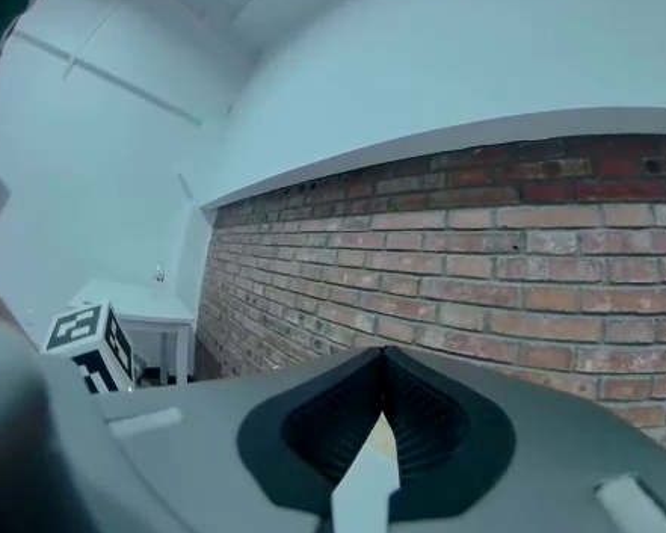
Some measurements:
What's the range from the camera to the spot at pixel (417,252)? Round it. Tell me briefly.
About 0.56 m from the camera.
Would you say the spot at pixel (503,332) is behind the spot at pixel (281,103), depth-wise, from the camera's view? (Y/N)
N
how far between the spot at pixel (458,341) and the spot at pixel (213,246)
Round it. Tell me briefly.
roughly 1.73 m
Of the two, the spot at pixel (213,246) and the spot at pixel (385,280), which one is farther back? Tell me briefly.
The spot at pixel (213,246) is further.
